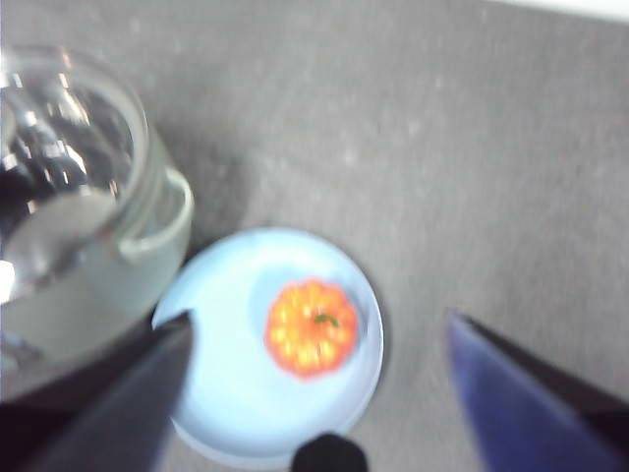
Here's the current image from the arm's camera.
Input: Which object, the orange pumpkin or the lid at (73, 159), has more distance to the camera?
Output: The lid
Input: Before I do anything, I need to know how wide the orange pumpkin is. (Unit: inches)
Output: Around 2.9 in
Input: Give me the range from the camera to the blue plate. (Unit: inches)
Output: Around 14.7 in
